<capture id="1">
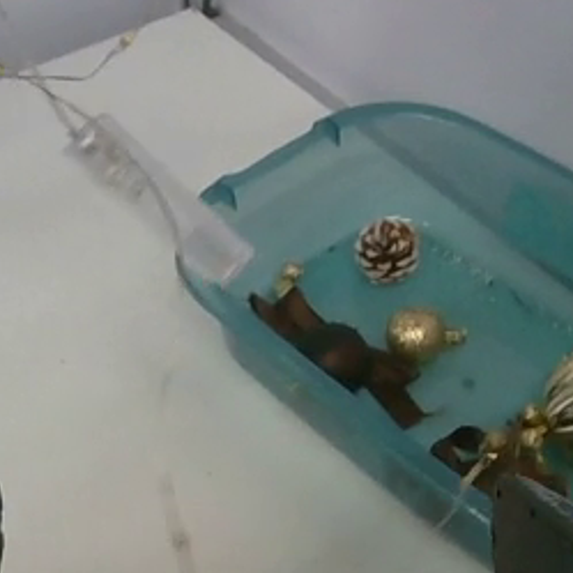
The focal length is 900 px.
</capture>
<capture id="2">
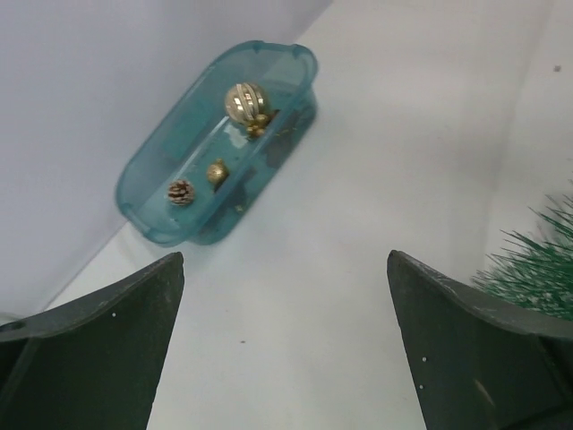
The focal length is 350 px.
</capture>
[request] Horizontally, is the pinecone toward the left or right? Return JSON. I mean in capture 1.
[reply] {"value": "right"}
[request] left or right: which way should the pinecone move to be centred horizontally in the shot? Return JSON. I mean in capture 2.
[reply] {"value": "right"}
